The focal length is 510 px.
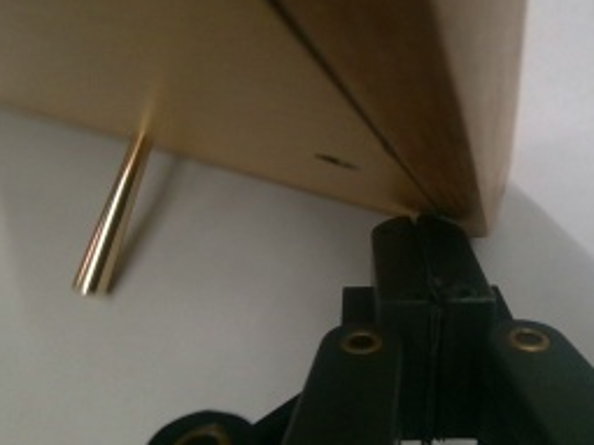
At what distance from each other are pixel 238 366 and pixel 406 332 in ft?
0.184

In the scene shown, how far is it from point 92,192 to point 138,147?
18 millimetres

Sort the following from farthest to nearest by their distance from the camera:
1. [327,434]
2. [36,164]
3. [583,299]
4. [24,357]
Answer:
1. [36,164]
2. [24,357]
3. [583,299]
4. [327,434]

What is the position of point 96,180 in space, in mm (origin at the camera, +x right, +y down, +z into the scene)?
(-57, -12, 156)

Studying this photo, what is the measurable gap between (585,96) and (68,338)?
0.152 metres

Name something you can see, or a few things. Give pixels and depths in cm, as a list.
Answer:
- peg [117, 215]: 14.5 cm

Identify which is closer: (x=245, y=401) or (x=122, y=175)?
(x=245, y=401)

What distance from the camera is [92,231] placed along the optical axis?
0.481 ft

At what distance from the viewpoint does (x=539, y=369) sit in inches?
2.32

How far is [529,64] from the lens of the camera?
146 mm

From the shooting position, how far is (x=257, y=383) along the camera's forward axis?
115 mm

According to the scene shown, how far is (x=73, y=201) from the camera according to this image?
154 mm

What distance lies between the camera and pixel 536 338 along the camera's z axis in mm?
65

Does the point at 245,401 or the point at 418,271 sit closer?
the point at 418,271

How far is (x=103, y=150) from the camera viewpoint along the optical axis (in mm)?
162

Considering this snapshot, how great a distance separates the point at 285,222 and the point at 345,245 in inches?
0.70

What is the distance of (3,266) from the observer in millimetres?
146

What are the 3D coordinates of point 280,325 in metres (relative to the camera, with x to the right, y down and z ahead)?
(-0.003, 0.024, 0.121)
